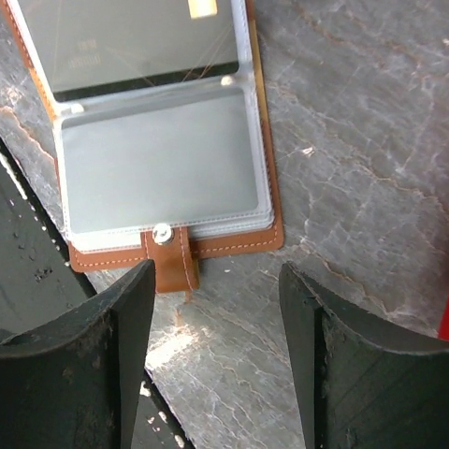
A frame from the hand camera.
1. Determine whether the card holder at [173, 153] is within 4.4 inches of the end-effector fingertips. (Y/N)
Y
